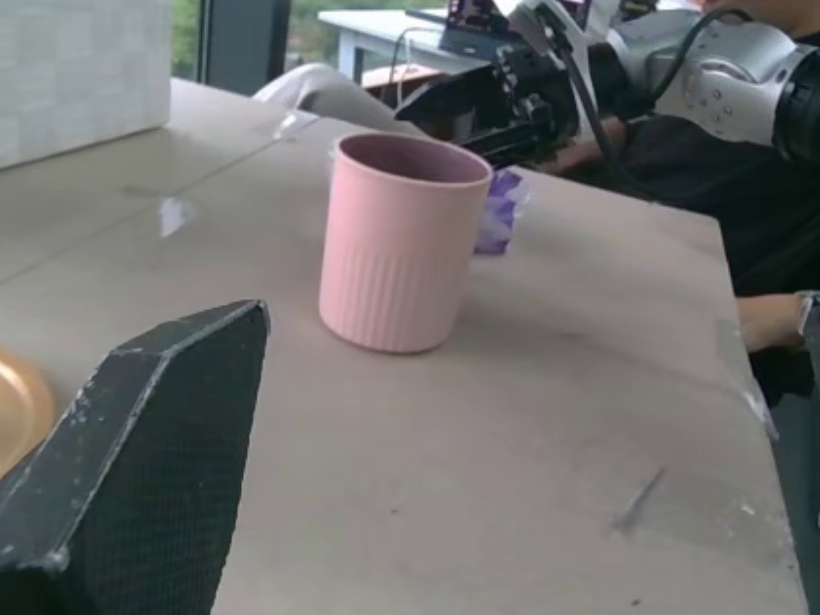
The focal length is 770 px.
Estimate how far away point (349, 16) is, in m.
1.597
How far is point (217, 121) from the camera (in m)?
0.702
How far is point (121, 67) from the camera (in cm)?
58.8
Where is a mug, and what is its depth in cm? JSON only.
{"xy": [404, 240], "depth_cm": 37.5}
